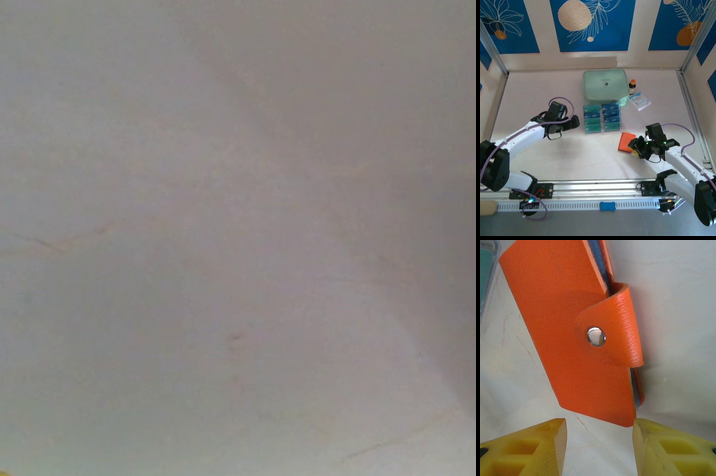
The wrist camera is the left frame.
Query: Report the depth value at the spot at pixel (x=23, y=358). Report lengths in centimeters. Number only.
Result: 15.8
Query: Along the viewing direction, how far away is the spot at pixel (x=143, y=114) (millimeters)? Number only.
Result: 166
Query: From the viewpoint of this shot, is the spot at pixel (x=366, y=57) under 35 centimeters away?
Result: yep
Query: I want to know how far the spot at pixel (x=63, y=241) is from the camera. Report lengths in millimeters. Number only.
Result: 161
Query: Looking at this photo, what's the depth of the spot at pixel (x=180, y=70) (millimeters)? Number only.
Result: 168
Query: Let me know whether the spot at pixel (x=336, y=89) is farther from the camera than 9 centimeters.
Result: yep
